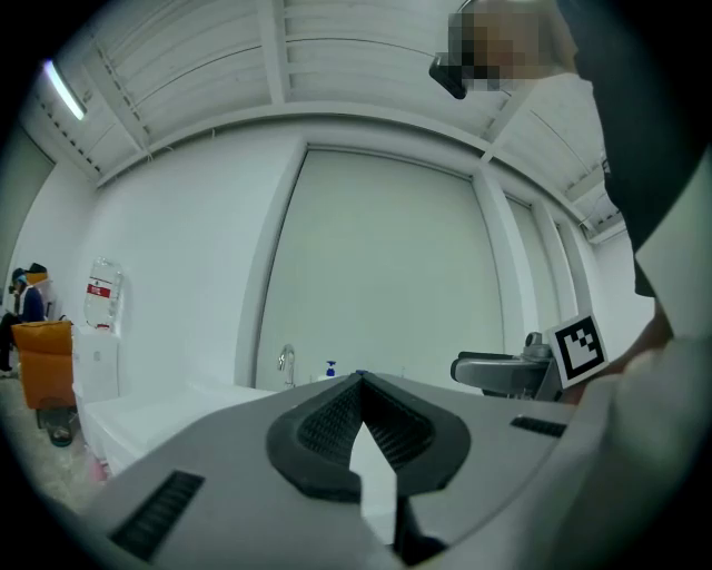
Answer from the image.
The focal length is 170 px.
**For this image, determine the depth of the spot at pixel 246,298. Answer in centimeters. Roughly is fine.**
Around 65 centimeters.

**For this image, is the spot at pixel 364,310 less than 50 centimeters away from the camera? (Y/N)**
N

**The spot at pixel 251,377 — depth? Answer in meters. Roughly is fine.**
0.67 meters.

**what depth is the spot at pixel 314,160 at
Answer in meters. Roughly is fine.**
I'd say 1.11 meters.

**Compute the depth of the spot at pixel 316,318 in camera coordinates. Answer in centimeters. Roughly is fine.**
That's 81 centimeters.

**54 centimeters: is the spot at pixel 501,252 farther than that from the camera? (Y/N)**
Y

